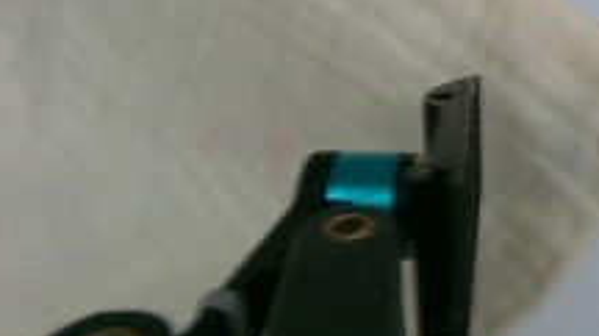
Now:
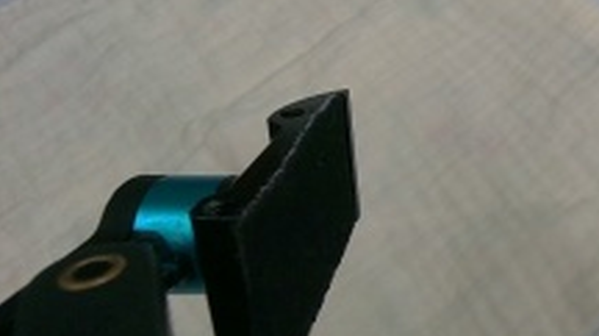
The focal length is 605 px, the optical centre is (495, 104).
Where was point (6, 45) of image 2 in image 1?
out of view
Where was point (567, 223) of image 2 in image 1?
hidden
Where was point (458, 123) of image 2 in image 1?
[230, 186]
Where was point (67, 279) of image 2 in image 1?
on the gripper
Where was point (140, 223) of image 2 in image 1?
on the gripper
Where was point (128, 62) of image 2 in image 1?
out of view
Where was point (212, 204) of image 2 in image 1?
on the gripper
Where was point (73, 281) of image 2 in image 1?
on the gripper
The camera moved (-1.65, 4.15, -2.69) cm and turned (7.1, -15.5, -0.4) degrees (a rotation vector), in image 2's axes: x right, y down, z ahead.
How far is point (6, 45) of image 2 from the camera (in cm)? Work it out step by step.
Same point in image 1: out of view, so can't triangulate
Estimated depth ~ 27.8 cm
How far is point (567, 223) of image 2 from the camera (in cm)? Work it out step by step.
Same point in image 1: hidden, so can't triangulate
Estimated depth ~ 19.6 cm
